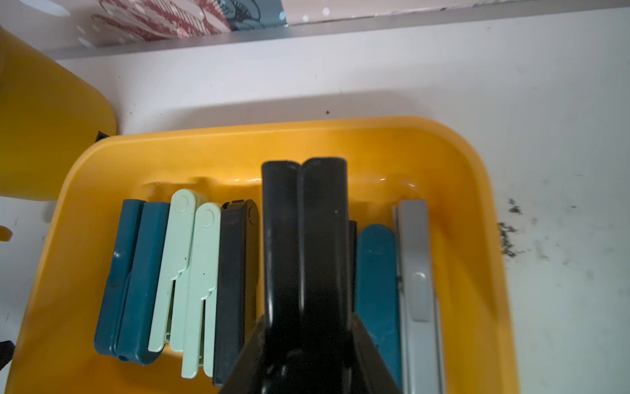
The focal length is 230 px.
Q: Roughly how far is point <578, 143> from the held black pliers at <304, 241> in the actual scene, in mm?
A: 270 mm
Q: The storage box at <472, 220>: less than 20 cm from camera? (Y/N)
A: Y
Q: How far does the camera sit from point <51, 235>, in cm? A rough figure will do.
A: 20 cm
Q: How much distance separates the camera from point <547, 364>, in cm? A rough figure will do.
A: 18 cm
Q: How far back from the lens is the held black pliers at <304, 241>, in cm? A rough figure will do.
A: 7 cm
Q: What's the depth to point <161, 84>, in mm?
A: 311 mm
